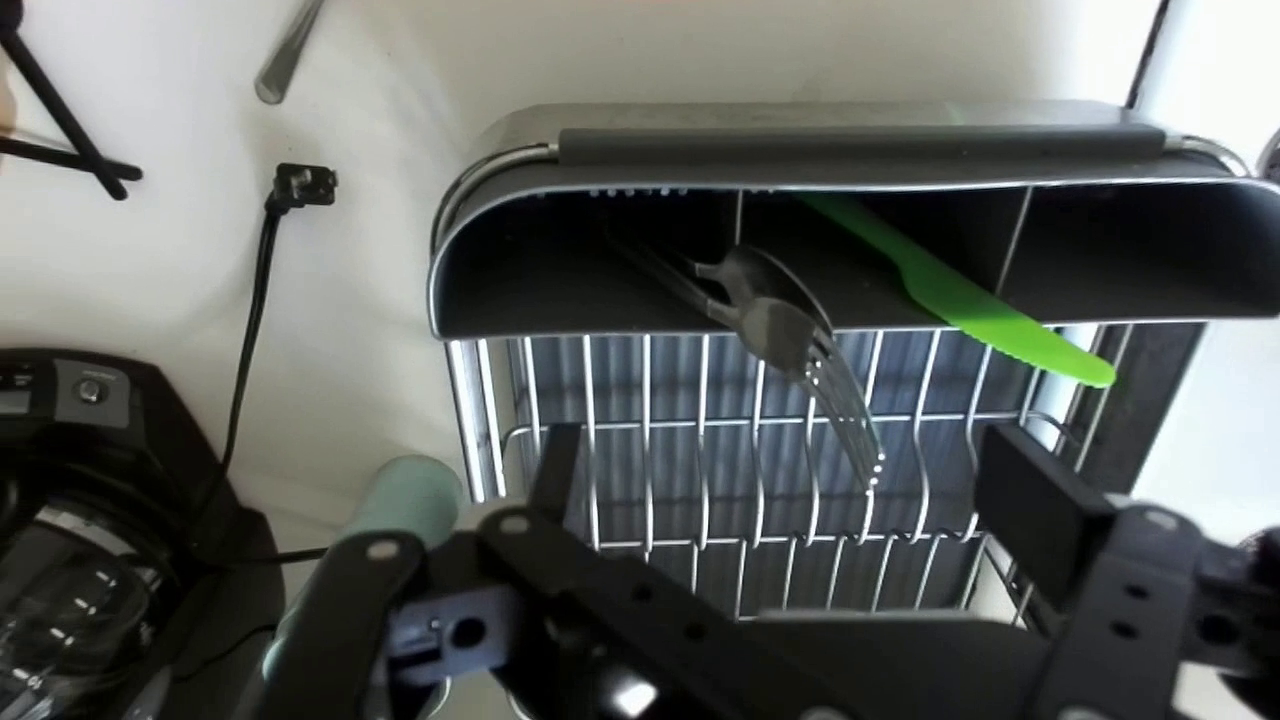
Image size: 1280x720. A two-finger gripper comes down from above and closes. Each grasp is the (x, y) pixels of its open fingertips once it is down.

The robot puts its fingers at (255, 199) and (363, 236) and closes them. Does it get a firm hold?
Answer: No

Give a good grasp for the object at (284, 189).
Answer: [[265, 166], [365, 190]]

